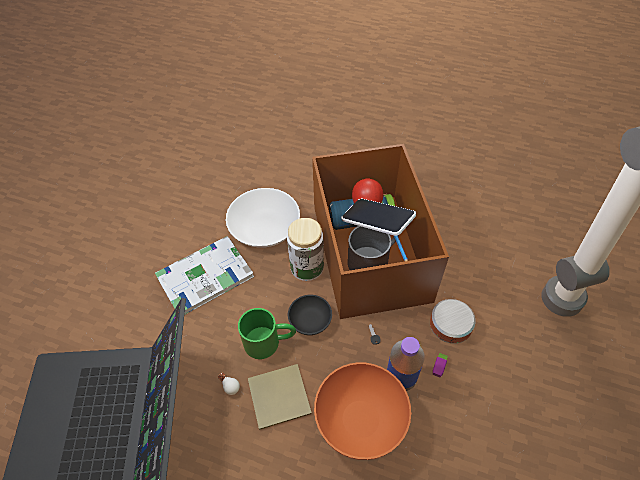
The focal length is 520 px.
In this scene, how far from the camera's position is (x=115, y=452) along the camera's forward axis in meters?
0.907

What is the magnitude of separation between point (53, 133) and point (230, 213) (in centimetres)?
61.0

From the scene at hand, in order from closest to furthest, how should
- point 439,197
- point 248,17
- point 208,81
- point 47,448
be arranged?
point 47,448
point 439,197
point 208,81
point 248,17

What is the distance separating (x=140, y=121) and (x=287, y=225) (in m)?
0.563

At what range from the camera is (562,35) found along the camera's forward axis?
1636mm

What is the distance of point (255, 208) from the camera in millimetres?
1225

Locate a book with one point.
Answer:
[204,274]

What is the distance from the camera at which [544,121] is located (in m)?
1.404

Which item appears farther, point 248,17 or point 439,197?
point 248,17

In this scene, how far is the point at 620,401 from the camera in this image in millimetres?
956

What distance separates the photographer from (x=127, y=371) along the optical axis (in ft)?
3.260

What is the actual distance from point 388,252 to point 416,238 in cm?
8.9

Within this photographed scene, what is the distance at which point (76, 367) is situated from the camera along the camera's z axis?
100.1cm

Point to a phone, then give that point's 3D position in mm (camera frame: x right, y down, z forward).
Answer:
(379, 216), at (117, -46, 1027)

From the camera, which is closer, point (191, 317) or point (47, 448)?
point (47, 448)

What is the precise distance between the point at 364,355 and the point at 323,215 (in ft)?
0.954

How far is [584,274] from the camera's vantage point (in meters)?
0.959

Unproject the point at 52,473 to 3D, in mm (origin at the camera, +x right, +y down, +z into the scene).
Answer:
(-456, 398, 889)

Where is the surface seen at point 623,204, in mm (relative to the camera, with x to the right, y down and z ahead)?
(479, -56, 823)
